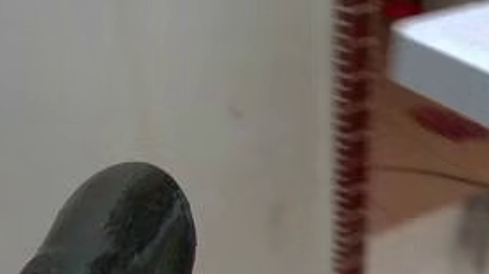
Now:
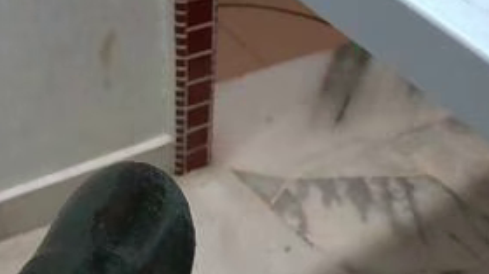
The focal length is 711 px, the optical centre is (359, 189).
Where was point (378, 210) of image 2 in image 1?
out of view
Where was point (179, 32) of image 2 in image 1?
[339, 195]
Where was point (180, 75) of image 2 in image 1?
[340, 235]
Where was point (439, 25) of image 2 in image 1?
out of view
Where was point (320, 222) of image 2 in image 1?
out of view
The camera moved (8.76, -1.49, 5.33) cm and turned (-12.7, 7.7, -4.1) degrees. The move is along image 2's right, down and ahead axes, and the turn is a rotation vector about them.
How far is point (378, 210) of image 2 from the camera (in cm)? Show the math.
Same point in image 1: out of view, so can't triangulate
Depth: about 120.9 cm
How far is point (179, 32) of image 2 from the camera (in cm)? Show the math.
Same point in image 1: (339, 195)
Lens distortion: small
Corrected for the turn = (339, 195) rotated by (12.7, -7.7, 4.1) degrees = (246, 29)
Shift in x = 246 - 179 = 67 px
Pixels from centre = 246 - 359 = -113 px
Depth = (focal length * move right - pixels from centre * move ahead) / shift = (711 * 8.76 - (-113) * 5.33) / 67 = (6228.36 - (-602.29)) / 67 = 6830.65 / 67 = 101.9 cm
